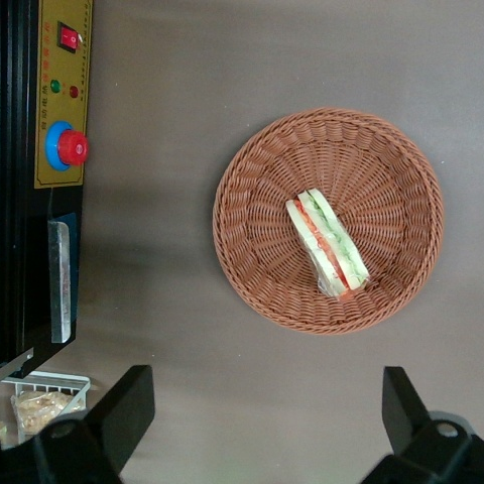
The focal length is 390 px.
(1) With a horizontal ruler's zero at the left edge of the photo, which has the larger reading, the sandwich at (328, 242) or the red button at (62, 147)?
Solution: the sandwich
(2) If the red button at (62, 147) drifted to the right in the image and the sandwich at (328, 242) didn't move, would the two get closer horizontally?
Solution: yes
